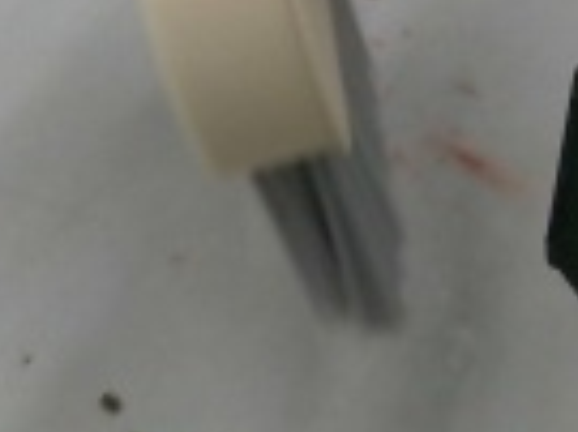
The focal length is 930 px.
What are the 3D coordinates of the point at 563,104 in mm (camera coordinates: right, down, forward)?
(84, -35, 292)

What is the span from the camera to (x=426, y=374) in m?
0.232

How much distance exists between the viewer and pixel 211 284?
252mm

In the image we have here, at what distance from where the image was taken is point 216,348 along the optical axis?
238 millimetres

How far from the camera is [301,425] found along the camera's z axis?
0.224 metres

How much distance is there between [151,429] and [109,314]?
0.038m

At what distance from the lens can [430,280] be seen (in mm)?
250

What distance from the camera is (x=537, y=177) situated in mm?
273

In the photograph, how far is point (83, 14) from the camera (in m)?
0.334

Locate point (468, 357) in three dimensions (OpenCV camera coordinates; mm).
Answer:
(44, 35, 235)

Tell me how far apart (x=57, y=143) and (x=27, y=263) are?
0.049 meters

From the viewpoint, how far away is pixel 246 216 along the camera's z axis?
268 mm

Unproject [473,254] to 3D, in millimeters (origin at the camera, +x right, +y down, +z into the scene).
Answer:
(49, 10, 255)

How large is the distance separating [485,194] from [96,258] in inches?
4.41

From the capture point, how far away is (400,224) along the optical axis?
26.3 cm
